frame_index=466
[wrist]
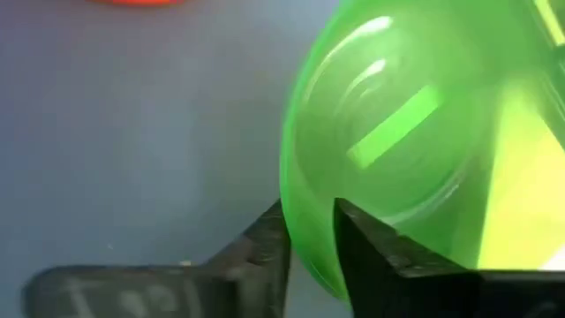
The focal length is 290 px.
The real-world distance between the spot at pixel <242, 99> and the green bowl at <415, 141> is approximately 81 millimetres.
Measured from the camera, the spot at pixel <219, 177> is 117 millimetres away.
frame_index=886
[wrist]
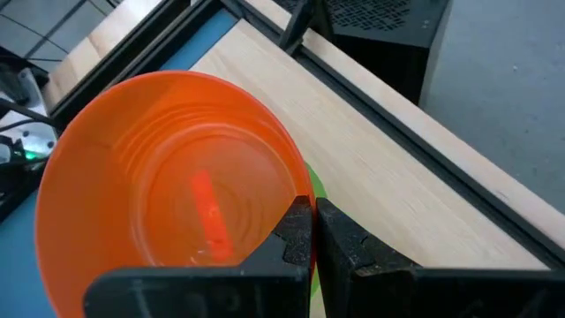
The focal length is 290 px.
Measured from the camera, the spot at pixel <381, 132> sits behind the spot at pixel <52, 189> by 88 millimetres.
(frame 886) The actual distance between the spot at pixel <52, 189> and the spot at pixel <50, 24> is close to 2459 millimetres.
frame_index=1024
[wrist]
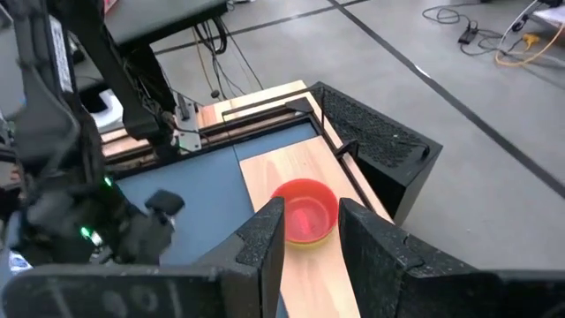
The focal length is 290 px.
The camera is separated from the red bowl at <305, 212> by 507 millimetres.
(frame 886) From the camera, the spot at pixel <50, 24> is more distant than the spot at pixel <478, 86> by 849 millimetres.
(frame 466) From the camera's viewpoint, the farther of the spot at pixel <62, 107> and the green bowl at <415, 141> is the green bowl at <415, 141>.
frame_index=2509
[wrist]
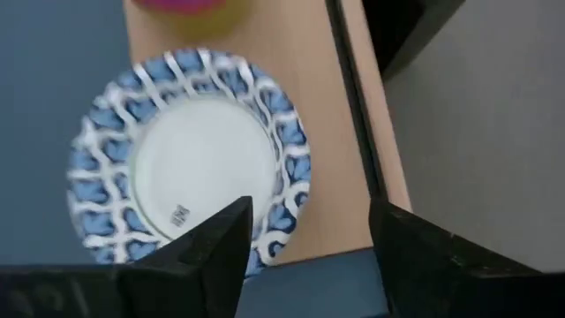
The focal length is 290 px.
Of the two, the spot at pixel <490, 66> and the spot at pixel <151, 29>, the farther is the spot at pixel <490, 66>.
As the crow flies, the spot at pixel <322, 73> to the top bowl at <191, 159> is 138 millimetres.
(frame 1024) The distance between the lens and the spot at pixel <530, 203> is 1411 millimetres.
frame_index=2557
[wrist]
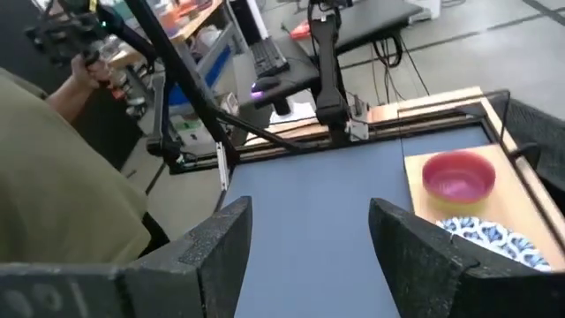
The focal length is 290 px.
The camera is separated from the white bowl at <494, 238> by 453 millimetres.
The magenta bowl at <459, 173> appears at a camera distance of 574 millimetres.
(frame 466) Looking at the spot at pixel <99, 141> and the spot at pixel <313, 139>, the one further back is the spot at pixel <313, 139>.
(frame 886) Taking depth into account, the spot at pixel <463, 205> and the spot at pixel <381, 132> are 72 millimetres apart.
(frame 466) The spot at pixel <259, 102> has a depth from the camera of 131 millimetres.
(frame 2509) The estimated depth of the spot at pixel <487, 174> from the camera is 1054 millimetres.
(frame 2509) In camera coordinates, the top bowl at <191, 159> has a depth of 243 millimetres.
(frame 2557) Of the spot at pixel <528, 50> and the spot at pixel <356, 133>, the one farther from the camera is the spot at pixel <528, 50>.
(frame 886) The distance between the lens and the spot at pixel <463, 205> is 184 millimetres.
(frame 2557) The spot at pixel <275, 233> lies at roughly 714 millimetres from the camera.
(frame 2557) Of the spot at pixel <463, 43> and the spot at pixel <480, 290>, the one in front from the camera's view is the spot at pixel <480, 290>.
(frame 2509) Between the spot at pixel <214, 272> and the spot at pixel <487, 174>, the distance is 1252 millimetres.
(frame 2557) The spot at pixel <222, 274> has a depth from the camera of 72 millimetres.
